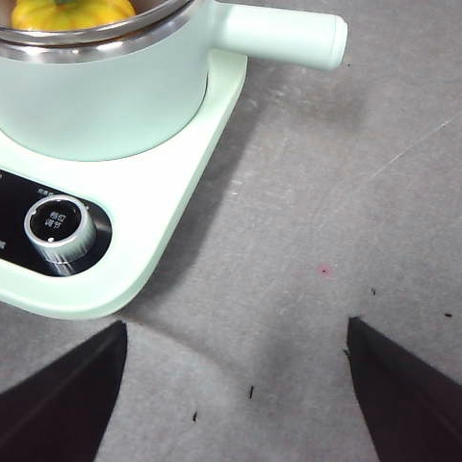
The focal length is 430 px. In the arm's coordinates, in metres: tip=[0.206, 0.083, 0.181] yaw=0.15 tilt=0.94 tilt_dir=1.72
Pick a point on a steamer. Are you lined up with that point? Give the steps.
Steamer: at (95, 96)
Where the gripper would land if lowered straight down: (231, 425)
Offset right in the image ≈ -0.076 m
Offset up in the image ≈ 0.141 m
Image right, in the arm's axes = (cos(yaw), sin(yaw)) = (cos(0.15), sin(0.15)) = (0.989, 0.149)
Image up, in the arm's axes = (-sin(yaw), cos(yaw)) = (-0.149, 0.989)
Move = offset right × image right + offset up × image up = -0.076 × (0.989, 0.149) + 0.141 × (-0.149, 0.989) = (-0.096, 0.128) m
Target = tip + move = (0.206, 0.083) + (-0.096, 0.128) = (0.110, 0.211) m
Length of the move = √((-0.096)² + 0.128²) = 0.160 m
Lined up (within 0.02 m)? 0.160 ≥ 0.02, so no
